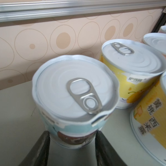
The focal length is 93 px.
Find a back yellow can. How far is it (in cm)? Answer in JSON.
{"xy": [133, 64], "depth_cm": 10.4}
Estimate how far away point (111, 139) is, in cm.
10.7
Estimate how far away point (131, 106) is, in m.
0.13
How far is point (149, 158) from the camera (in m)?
0.10
